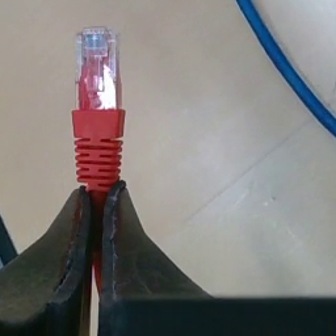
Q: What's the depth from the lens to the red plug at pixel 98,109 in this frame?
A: That's 5.3 inches.
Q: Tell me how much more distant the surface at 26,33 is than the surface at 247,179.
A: About 3.2 inches.
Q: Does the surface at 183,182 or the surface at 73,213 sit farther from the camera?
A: It would be the surface at 183,182.
